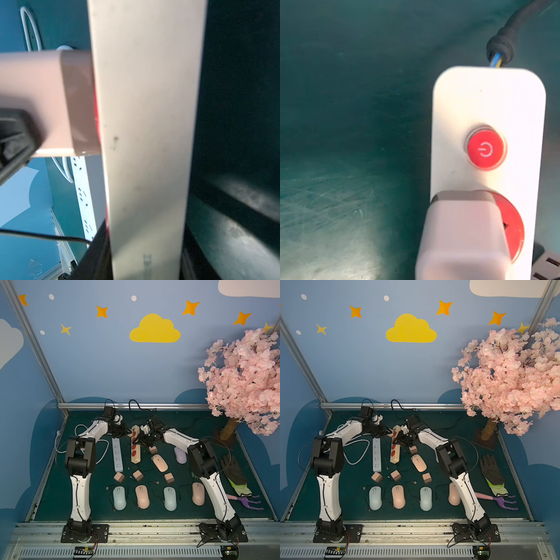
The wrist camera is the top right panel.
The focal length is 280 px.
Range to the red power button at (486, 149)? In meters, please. 0.101
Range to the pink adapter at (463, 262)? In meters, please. 0.066
